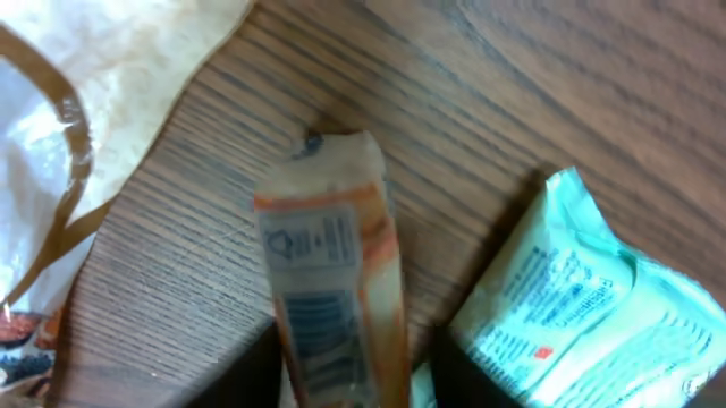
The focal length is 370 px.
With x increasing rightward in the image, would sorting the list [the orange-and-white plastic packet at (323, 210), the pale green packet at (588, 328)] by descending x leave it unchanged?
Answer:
no
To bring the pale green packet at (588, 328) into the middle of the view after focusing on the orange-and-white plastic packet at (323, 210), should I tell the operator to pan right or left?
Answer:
right
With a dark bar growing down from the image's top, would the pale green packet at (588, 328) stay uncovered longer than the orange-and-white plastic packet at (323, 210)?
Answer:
yes
